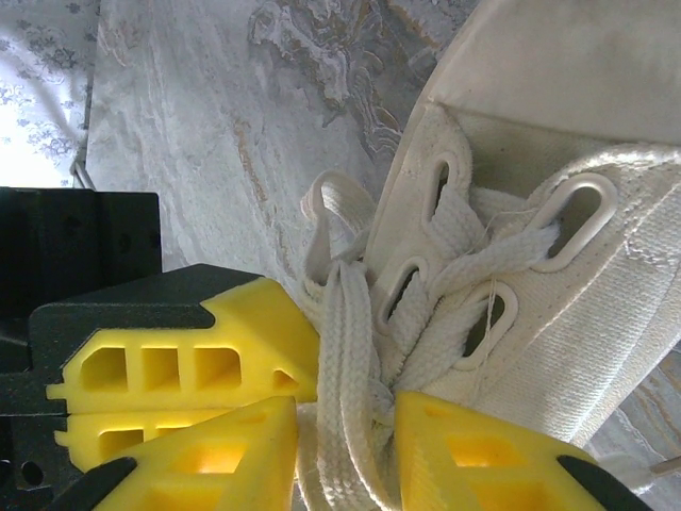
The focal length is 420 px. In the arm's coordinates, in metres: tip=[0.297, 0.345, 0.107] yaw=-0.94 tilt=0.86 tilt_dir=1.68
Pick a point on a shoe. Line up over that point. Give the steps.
Shoe: pixel (509, 286)
Spot straight below the gripper: (365, 405)
Error right in the picture ≈ 0.024 m
Error up in the picture ≈ 0.027 m
Picture right, in the arm's axes = (cos(yaw), sin(yaw)) = (cos(-0.94), sin(-0.94)) = (0.590, -0.808)
Picture up, in the arm's axes = (-sin(yaw), cos(yaw)) = (0.808, 0.590)
Move = error right × picture right + error up × picture up = 0.024 × (0.590, -0.808) + 0.027 × (0.808, 0.590) = (0.036, -0.003) m
New position = tip + move = (0.297, 0.345) + (0.036, -0.003) = (0.333, 0.342) m
Distance to move = √(0.036² + (-0.003)²) = 0.036 m
Lined up already (within 0.02 m)? 0.036 ≥ 0.02, so no
